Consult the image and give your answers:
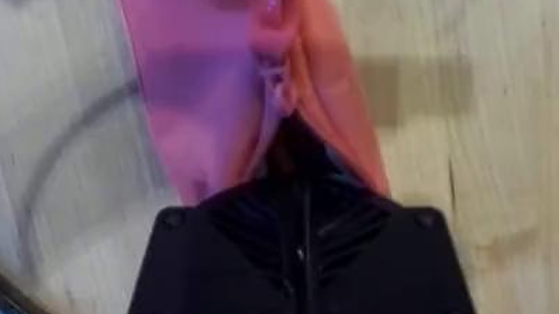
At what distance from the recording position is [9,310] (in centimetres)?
26.8

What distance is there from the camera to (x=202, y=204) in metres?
0.171

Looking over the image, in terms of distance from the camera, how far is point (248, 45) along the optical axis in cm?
17.3

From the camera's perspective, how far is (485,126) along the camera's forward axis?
0.271m

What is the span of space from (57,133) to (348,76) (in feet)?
0.518

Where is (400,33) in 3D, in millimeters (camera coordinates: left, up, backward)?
(-62, 64, -260)

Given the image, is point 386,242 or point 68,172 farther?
point 68,172

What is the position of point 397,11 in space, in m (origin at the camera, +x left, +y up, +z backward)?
(-0.060, 0.074, -0.258)

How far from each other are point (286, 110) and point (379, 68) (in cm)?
10.4

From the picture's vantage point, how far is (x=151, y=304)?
0.448ft

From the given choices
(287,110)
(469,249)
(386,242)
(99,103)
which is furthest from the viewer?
(469,249)

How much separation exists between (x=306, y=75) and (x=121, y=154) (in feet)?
0.418

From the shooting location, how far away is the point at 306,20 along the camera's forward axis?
6.93 inches

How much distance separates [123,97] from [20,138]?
55 millimetres

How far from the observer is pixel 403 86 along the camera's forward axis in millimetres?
265

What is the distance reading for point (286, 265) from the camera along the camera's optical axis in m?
0.150

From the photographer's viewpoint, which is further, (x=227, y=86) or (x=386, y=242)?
(x=227, y=86)

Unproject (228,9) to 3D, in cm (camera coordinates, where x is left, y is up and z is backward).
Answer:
(1.8, 5.2, -18.1)

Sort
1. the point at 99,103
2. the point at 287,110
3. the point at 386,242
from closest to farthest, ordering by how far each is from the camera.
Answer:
1. the point at 386,242
2. the point at 287,110
3. the point at 99,103

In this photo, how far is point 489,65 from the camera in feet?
0.871

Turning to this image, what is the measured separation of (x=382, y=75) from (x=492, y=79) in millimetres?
59

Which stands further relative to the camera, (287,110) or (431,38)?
(431,38)

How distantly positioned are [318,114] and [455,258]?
6.5cm
